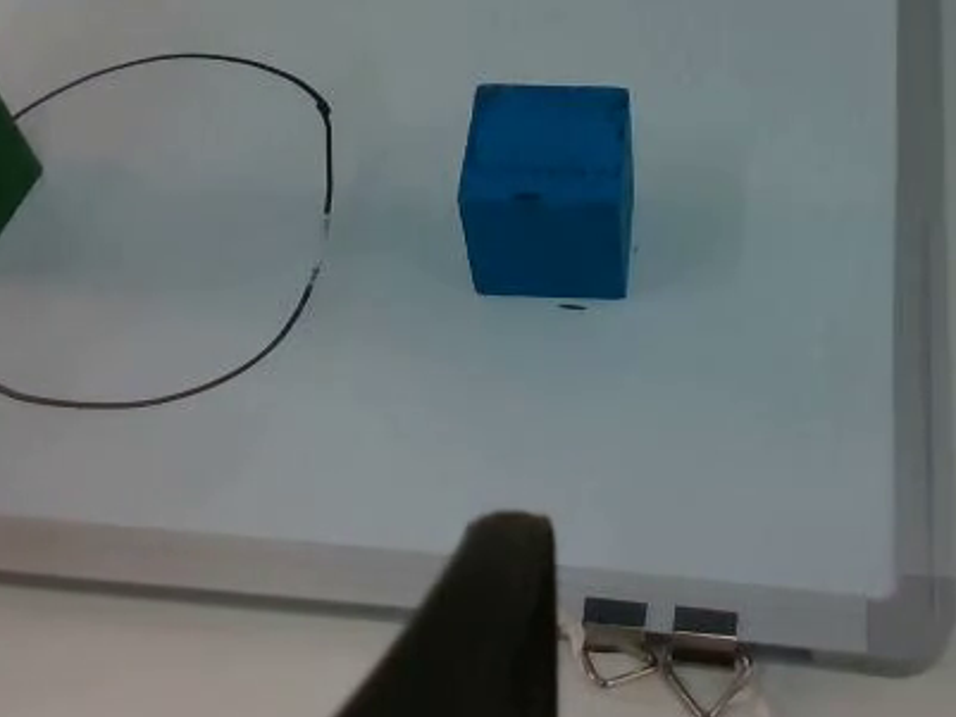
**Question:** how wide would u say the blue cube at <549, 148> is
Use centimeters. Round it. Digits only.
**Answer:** 5

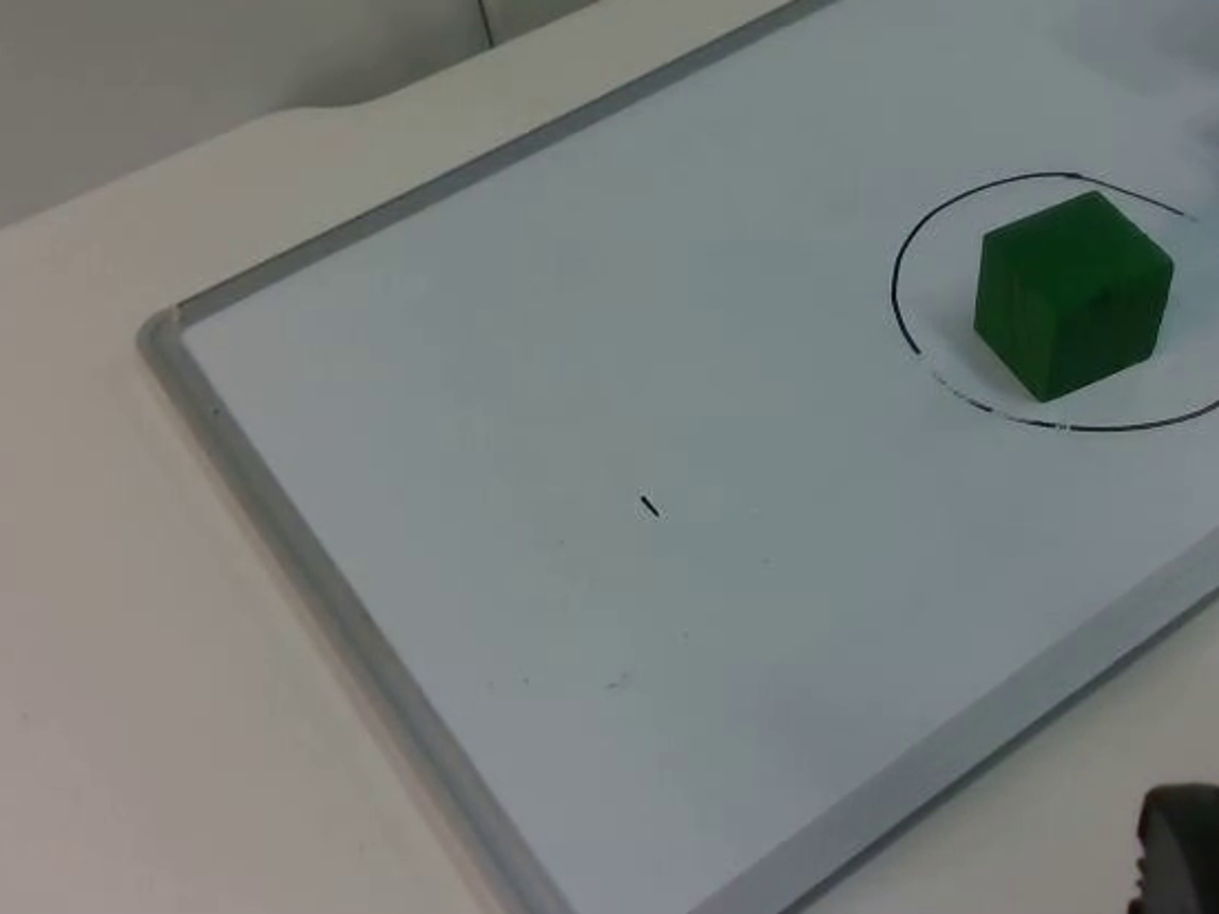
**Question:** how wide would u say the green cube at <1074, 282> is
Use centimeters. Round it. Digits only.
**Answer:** 7

